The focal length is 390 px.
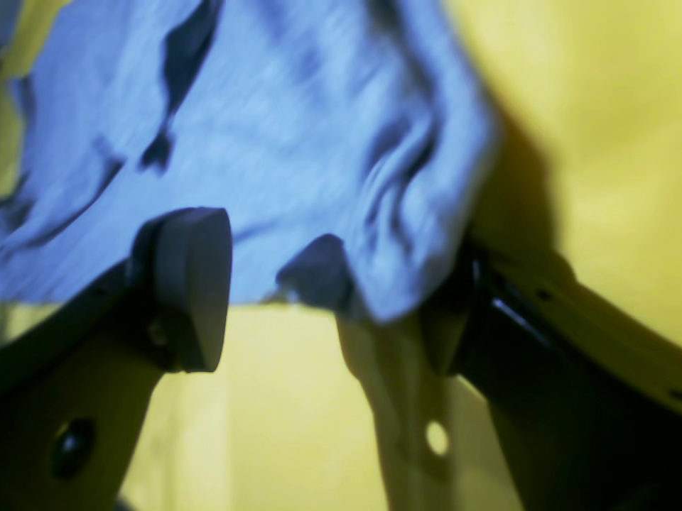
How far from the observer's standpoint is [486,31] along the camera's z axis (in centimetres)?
11.3

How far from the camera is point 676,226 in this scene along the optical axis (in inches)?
3.37

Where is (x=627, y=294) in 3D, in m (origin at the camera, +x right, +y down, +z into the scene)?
(0.064, 0.009, 0.090)

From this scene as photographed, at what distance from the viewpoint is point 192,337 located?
8.5 cm

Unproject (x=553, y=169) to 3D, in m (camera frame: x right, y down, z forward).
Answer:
(0.053, -0.022, 0.101)

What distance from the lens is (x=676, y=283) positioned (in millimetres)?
85

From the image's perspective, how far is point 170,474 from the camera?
0.205m

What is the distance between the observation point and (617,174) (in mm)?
93

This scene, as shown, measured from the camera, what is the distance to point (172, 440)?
7.99 inches

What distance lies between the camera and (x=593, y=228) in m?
0.095

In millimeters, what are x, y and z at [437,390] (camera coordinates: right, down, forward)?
(28, 39, 115)

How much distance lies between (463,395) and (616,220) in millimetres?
58

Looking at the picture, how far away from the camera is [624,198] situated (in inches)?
3.60
